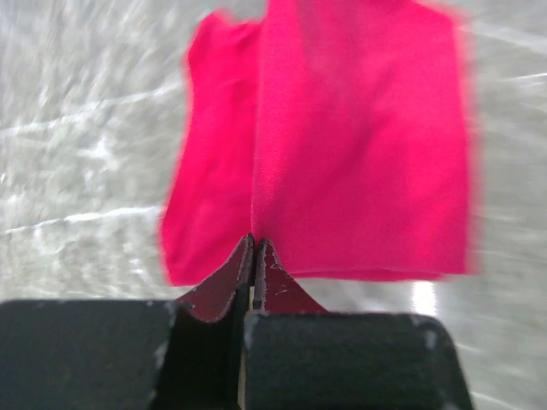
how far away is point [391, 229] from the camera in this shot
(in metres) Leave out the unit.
0.260
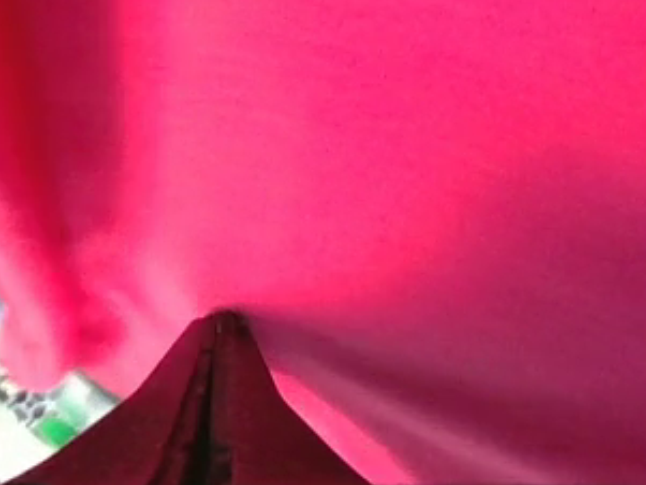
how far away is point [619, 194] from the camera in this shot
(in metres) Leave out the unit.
0.106
